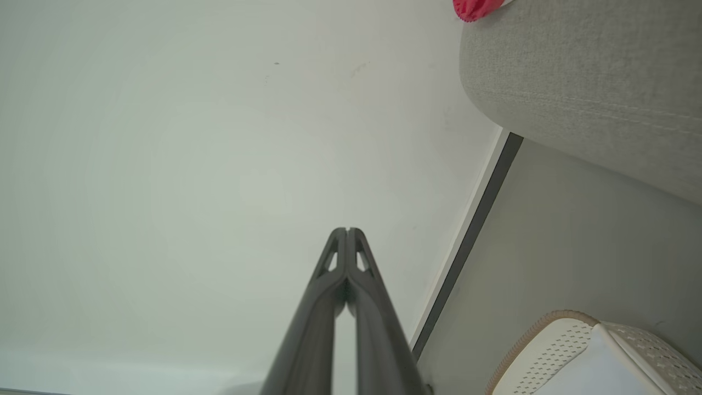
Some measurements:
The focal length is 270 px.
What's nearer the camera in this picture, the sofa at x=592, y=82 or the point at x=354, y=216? The sofa at x=592, y=82
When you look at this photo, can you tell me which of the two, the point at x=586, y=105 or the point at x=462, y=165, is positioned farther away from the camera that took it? The point at x=462, y=165
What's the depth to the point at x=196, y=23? 491 millimetres
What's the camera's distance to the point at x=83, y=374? 919 millimetres
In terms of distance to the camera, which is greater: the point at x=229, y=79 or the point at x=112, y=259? The point at x=112, y=259
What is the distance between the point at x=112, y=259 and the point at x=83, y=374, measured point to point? 605 millimetres
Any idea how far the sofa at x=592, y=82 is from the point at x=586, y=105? 17 millimetres
